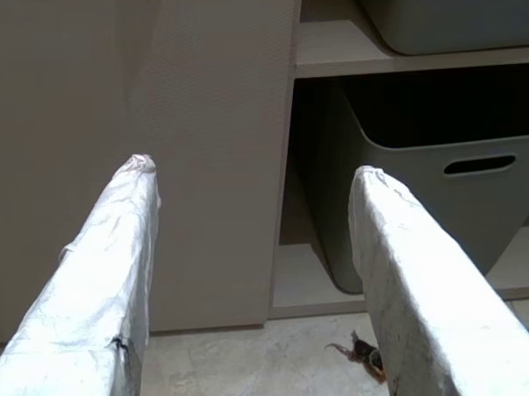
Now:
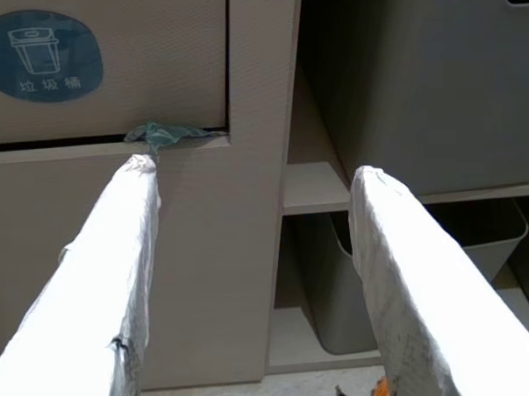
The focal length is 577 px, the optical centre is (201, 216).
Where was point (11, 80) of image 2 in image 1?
out of view
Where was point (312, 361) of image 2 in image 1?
[324, 302]
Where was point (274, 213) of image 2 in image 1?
[283, 68]
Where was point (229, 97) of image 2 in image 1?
out of view
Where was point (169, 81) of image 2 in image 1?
out of view
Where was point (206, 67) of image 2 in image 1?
out of view
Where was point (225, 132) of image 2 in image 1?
out of view
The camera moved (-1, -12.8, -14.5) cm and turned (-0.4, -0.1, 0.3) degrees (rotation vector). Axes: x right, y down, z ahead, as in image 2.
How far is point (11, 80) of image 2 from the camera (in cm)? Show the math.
Match in image 1: out of view, so can't triangulate
Estimated depth ≈ 49.2 cm
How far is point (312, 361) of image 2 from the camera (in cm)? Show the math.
Match in image 1: (324, 302)
Lens distortion: small
With the camera's turn undone = (324, 302) rotated by (0.4, 0.1, -0.3) degrees = (325, 297)
Shift in y = 297 - 361 = -64 px
Pixels from centre = 297 - 216 = 81 px
Depth = (focal length · move down - pixels from centre · move ahead) / shift = (577 · (-12.8) - 81 · (-14.5)) / (-64) = (-7385.6 - (-1174.5)) / (-64) = -6211.1 / (-64) = 97.0 cm
